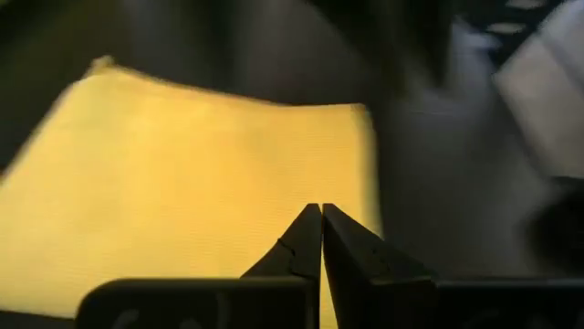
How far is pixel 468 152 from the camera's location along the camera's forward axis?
23.6cm

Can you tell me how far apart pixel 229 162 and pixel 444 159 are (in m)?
0.163

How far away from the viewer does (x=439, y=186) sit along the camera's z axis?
21.3 centimetres

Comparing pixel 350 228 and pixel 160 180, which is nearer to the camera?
pixel 350 228

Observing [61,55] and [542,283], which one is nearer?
[542,283]

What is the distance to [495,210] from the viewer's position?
0.208 meters

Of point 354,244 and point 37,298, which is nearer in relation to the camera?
point 354,244

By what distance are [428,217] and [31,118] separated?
0.276 meters

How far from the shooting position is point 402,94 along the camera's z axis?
0.264 m

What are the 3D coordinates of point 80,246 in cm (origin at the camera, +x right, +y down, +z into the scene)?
(-11.5, 4.2, 15.7)

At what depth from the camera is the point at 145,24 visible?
26.9 cm

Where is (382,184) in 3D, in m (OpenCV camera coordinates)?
(0.062, 0.012, 0.207)

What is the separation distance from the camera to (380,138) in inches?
9.09

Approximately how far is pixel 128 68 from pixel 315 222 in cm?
22.4

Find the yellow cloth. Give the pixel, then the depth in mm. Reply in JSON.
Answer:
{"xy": [182, 183], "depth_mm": 183}

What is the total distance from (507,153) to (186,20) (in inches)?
12.21

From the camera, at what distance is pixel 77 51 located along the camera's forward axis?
0.238m

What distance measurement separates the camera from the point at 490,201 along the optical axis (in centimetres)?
21.2
